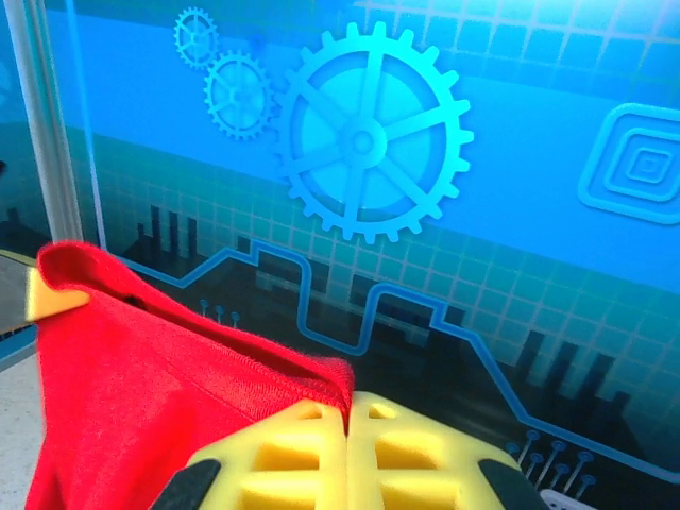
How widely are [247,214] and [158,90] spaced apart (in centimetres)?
24.2

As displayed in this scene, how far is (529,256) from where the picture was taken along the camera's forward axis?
1.732 ft

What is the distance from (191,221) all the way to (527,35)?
57.9cm

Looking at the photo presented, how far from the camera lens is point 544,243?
20.29 inches

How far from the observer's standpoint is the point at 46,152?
0.780 metres

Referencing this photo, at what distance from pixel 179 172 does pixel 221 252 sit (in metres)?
0.154

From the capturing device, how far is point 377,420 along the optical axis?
7.5 centimetres

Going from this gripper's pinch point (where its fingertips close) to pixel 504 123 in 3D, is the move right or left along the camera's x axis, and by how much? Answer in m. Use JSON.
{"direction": "right", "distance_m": 0.189}

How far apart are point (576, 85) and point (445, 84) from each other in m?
0.140

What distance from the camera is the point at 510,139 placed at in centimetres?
48.9

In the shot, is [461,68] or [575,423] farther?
[575,423]

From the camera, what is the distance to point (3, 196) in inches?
29.47

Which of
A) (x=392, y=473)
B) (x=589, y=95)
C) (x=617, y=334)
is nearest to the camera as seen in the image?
(x=392, y=473)

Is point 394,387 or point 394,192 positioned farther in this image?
point 394,387

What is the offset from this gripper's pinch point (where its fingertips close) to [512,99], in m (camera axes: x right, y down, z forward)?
(0.194, -0.218, 0.379)

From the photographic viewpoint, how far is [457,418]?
0.662 m

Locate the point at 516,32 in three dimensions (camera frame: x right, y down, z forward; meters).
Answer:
(0.190, -0.246, 0.447)

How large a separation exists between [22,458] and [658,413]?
88.9 centimetres

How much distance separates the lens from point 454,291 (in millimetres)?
588

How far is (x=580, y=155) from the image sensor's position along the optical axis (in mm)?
465

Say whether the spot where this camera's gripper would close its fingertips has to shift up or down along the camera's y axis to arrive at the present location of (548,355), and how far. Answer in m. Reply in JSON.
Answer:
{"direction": "down", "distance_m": 0.097}

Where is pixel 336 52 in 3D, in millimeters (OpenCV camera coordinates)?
(-7, -266, 533)

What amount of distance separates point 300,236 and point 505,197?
12.11 inches

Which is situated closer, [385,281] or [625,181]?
[625,181]

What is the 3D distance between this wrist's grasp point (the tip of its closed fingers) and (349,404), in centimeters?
1.2

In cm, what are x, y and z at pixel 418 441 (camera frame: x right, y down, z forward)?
(1.3, 3.1, 7.1)

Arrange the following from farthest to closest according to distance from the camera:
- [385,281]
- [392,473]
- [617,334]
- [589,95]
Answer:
[385,281], [617,334], [589,95], [392,473]
